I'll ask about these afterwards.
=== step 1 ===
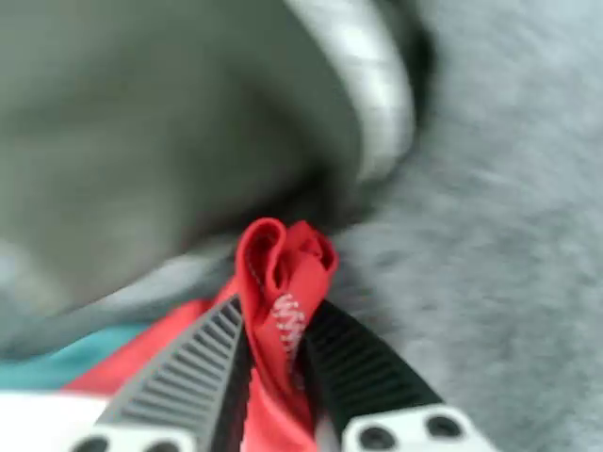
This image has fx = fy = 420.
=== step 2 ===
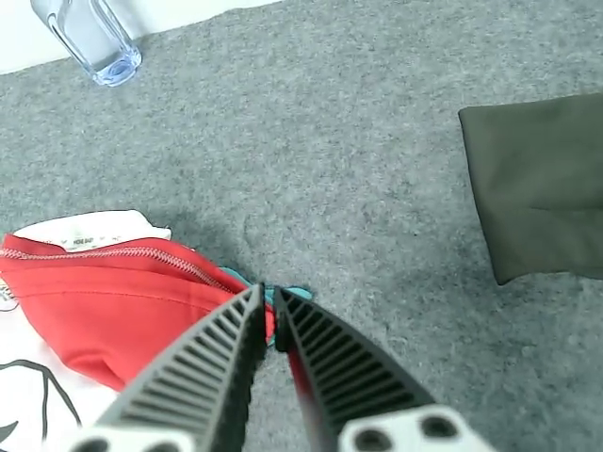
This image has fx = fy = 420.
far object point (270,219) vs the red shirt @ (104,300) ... point (270,219)
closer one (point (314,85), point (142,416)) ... point (142,416)
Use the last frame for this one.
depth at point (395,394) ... 8.7 cm
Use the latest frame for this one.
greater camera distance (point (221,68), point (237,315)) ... point (221,68)
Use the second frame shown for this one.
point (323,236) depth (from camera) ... 35.0 cm
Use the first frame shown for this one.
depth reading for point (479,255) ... 14.9 cm
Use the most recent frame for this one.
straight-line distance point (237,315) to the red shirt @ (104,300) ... 18.7 cm
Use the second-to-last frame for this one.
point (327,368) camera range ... 9.6 cm
